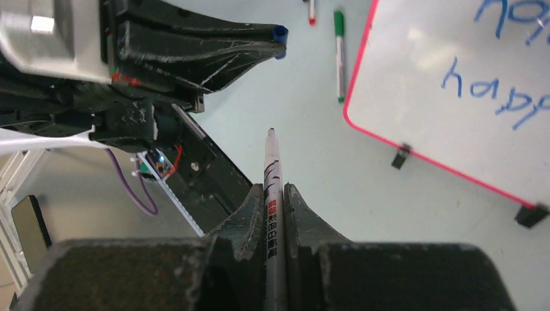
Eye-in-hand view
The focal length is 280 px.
Question: how far is the spot at <264, 199> from the spot at <467, 109> in real life
Answer: Just about 27.3 cm.

Question: Say which is nearer to the lens: the spot at <264, 199> or the spot at <484, 56>.
Answer: The spot at <264, 199>.

Question: Please tell me the depth of the spot at <72, 20> as seen from the camera.
Answer: Around 16.9 cm.

Question: What's the range from the camera to the spot at <467, 109>?
Answer: 28.6 cm from the camera.

Question: Guess how far the spot at <53, 150> is from the lens.
Answer: It's about 63.8 cm away.

Question: What's the as-the-crow-flies distance from the spot at <72, 20> to the spot at <136, 70>?
Answer: Estimated: 4.3 cm.

Question: distance from camera to the spot at <136, 70>?
Answer: 19.1 cm from the camera.

Question: Kindly provide the distance between the spot at <35, 75> and the spot at <484, 56>.
Answer: Roughly 37.2 cm.

